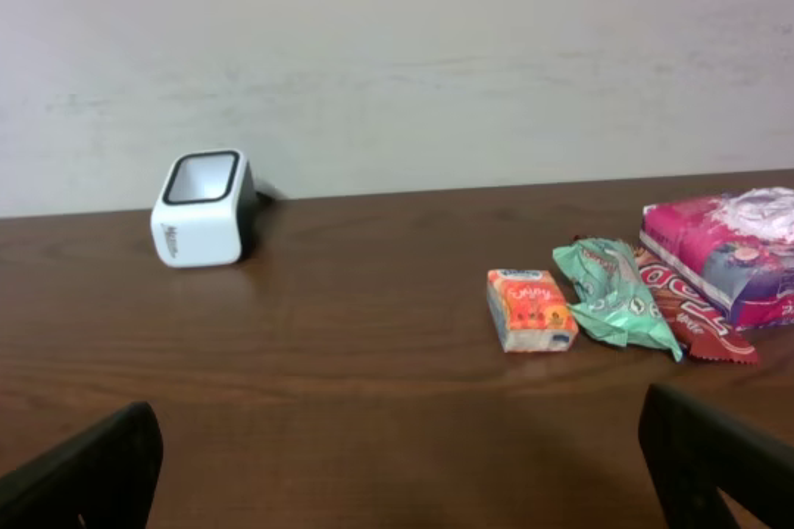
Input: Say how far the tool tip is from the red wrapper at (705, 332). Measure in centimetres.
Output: Close to 31.4 cm.
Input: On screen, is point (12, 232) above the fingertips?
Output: Yes.
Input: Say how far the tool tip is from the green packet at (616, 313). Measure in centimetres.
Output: Close to 28.8 cm.
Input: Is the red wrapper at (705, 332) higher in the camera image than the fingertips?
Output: Yes.
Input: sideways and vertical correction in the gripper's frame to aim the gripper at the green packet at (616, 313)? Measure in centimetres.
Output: Aligning the claw with the green packet at (616, 313) in the gripper's own frame takes 15.9 cm right and 10.0 cm down.
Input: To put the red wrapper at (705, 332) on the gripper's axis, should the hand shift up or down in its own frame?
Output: In the gripper's own frame, the vertical direction toward the red wrapper at (705, 332) is down.
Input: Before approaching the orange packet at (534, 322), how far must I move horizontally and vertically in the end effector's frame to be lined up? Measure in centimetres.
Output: The gripper should go 10.2 cm right and 10.8 cm down.
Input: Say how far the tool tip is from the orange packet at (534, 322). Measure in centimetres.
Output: Close to 26.5 cm.
